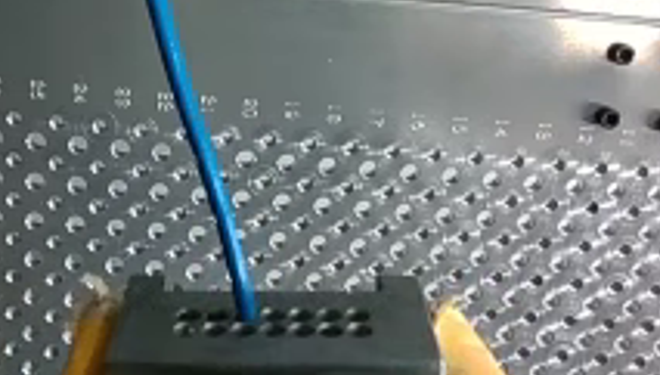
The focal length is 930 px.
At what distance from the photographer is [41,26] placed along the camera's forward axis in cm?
41.9

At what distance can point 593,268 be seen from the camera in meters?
0.475

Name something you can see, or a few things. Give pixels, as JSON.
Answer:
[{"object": "grey connector", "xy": [271, 351]}]

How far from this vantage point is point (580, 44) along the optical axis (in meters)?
0.442

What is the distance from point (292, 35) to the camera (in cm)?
43.0

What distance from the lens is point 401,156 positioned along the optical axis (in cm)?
45.0

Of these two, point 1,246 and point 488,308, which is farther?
point 488,308

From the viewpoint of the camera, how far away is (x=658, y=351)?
0.492 m

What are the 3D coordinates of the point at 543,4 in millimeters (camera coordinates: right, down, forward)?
(96, -83, 435)

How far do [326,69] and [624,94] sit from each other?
13.9 cm

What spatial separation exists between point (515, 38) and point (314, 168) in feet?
0.361

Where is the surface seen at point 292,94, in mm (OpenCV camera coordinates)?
(-17, -44, 437)

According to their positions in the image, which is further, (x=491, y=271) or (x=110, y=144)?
(x=491, y=271)

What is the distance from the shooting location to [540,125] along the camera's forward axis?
17.76 inches

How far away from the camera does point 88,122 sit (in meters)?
0.434

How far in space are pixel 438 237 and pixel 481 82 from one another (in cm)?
7.8

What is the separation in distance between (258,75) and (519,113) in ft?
0.406
